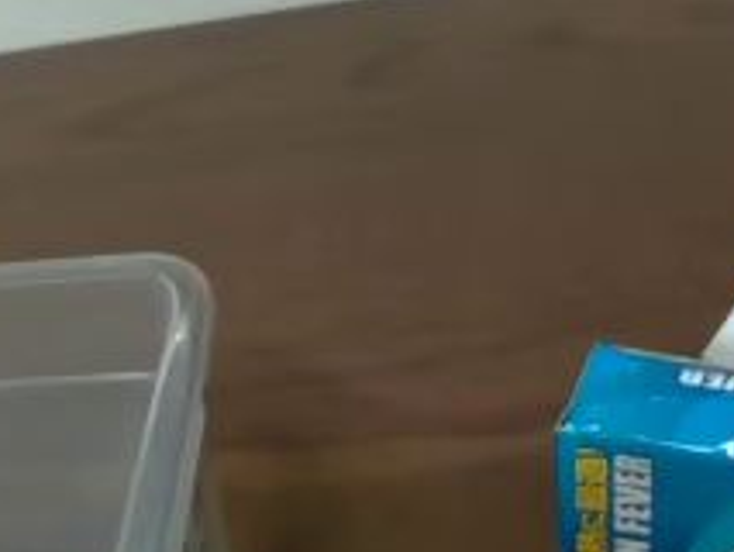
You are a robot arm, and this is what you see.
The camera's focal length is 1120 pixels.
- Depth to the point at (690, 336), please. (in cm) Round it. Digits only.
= 36
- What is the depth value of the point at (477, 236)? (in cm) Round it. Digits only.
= 42
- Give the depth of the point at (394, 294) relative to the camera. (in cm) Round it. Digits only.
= 40
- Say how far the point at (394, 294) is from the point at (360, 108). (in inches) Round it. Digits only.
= 5
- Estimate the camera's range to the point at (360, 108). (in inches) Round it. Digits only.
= 20
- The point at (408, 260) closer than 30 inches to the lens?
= yes
